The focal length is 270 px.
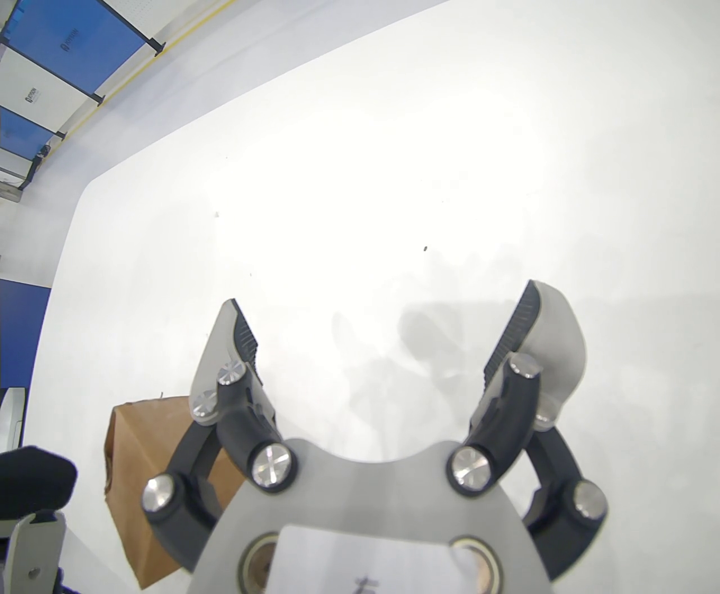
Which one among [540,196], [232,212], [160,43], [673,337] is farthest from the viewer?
[160,43]

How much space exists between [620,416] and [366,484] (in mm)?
149

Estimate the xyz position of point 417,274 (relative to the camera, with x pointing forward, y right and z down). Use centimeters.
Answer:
(19.1, 3.6, -0.7)

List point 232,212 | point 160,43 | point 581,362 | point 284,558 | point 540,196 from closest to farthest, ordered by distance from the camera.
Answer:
1. point 284,558
2. point 581,362
3. point 540,196
4. point 232,212
5. point 160,43

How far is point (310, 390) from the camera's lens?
0.204 m

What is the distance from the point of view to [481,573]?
4.4 centimetres

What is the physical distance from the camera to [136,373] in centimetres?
30.4

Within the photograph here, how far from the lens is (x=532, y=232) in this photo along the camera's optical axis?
167 mm

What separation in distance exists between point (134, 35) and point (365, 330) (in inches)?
171.28

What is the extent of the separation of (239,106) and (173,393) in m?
0.361

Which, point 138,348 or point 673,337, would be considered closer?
point 673,337

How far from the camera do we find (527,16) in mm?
203

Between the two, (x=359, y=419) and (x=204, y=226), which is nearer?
(x=359, y=419)

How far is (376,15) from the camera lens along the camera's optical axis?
1.337 meters

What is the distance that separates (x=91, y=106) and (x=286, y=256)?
5331mm

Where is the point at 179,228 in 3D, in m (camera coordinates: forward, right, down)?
(0.337, -0.243, -0.073)

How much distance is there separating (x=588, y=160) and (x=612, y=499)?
0.187 m

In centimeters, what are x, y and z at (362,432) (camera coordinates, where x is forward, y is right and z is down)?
(18.1, -0.3, 9.9)

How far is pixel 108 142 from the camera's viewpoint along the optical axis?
2603 mm

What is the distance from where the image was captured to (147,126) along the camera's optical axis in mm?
2235

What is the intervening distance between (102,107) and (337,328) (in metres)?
5.038

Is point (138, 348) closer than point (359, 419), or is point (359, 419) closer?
point (359, 419)

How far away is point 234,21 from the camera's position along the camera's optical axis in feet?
6.786
